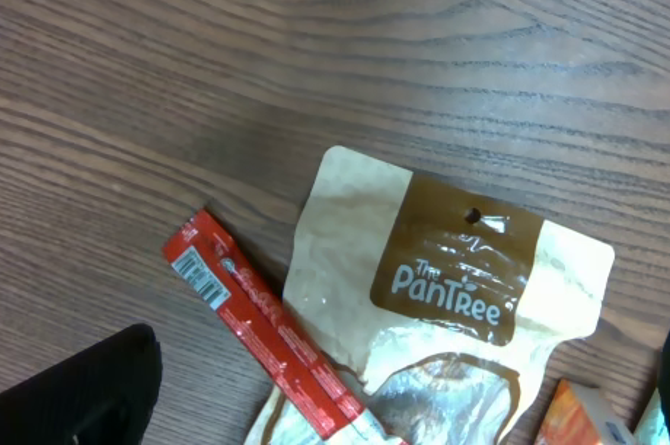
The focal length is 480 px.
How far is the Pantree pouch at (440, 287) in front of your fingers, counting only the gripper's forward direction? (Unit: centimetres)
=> 10.6 centimetres
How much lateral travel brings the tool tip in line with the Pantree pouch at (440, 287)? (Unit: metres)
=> Right by 0.018 metres
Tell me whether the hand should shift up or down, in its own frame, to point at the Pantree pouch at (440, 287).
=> Down
